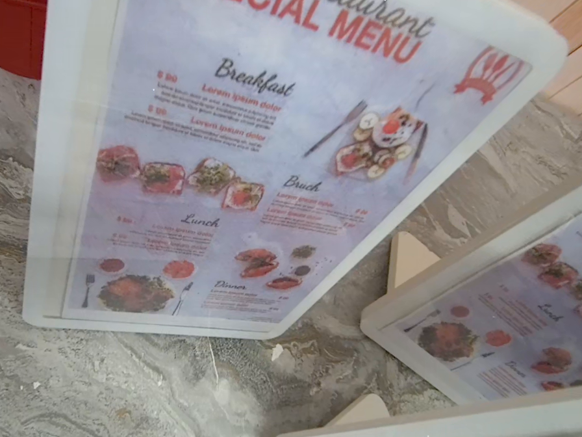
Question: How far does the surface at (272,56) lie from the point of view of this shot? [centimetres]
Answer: Maybe 14.0 cm.

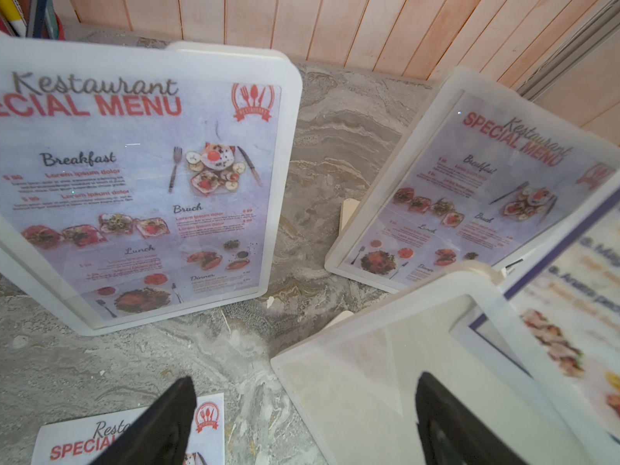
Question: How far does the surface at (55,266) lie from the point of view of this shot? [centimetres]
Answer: Maybe 15.4 cm.

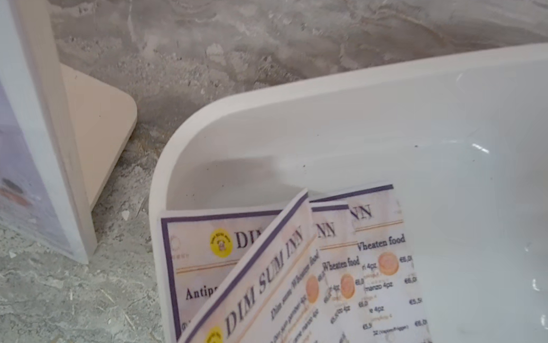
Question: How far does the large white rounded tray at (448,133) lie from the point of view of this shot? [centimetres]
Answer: Maybe 26.0 cm.

